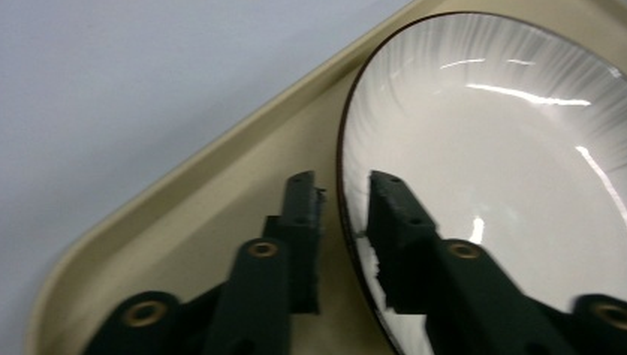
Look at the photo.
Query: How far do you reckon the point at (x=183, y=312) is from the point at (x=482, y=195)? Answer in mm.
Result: 139
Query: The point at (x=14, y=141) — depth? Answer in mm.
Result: 112
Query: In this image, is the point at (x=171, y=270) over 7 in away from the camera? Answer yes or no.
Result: No.
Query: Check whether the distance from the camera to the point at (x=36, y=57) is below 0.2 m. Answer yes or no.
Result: Yes.
